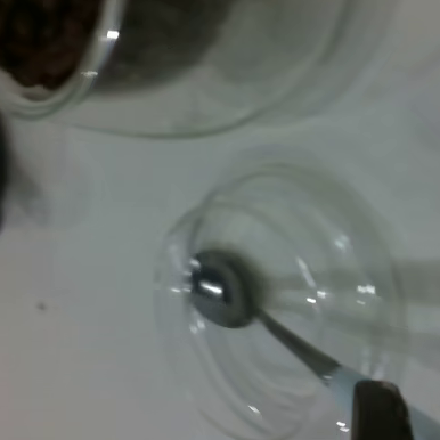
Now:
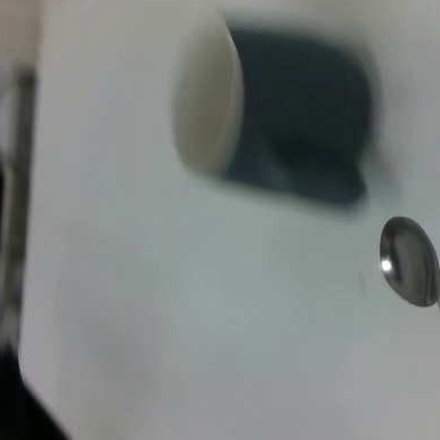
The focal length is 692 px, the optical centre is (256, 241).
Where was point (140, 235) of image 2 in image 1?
out of view
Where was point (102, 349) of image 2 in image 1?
out of view
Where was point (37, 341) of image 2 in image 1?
out of view
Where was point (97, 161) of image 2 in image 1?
out of view
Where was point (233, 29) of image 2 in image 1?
out of view
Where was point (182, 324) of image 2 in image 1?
out of view
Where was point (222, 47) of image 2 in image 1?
out of view
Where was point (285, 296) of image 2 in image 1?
out of view
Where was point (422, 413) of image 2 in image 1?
out of view
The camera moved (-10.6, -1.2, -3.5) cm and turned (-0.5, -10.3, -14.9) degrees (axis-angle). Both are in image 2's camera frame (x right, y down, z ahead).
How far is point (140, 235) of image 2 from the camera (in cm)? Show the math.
In image 1: out of view, so can't triangulate
Depth by eye: about 64.4 cm
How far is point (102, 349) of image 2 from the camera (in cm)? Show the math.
In image 1: out of view, so can't triangulate
Depth by eye: about 71.7 cm
